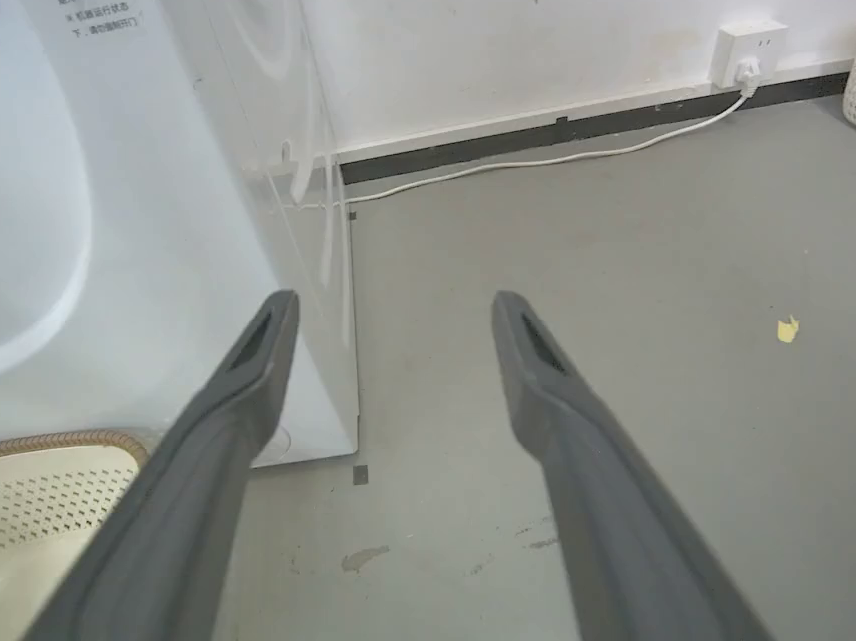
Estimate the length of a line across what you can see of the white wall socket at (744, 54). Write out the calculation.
Real size ≈ 10.2 cm
Endpoints: (713, 58), (782, 50)
Apparent size = √((782 - 713)² + (58 - 50)²) = 69 px
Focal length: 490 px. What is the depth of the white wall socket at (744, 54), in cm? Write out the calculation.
Depth = focal length · real size / apparent size = 490 · 10.2 / 69 = 72.4 cm
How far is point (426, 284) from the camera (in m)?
0.695
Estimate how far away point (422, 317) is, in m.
0.654
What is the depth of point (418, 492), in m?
0.495
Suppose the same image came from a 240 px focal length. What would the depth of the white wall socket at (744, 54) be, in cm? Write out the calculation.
Depth = focal length · real size / apparent size = 240 · 10.2 / 69 = 35.5 cm
